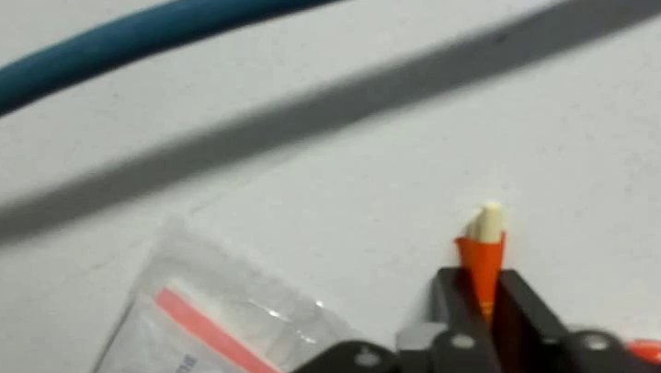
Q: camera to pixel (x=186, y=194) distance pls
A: Roughly 6.9 in
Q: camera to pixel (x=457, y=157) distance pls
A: Roughly 6.3 in
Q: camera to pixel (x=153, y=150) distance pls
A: Roughly 6.8 in
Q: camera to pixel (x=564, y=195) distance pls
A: Roughly 6.2 in
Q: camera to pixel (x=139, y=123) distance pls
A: Roughly 6.8 in
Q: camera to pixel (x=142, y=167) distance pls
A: Roughly 6.9 in
